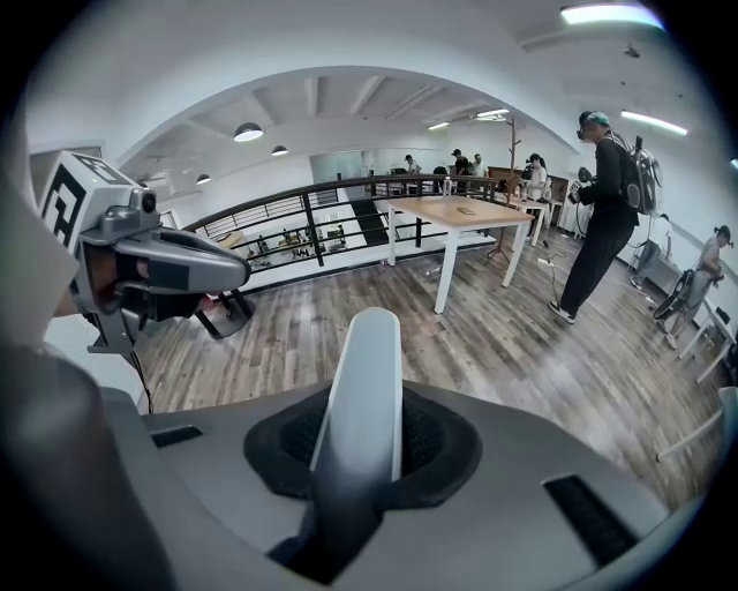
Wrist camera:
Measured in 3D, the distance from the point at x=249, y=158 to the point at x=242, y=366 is 7.18 m.
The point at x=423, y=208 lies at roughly 1.26 m from the camera.
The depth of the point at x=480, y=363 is 0.97 m.
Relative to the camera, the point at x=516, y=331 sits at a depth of 1.10 m.
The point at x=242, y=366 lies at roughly 1.10 m from the camera.
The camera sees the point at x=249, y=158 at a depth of 4.63 m.
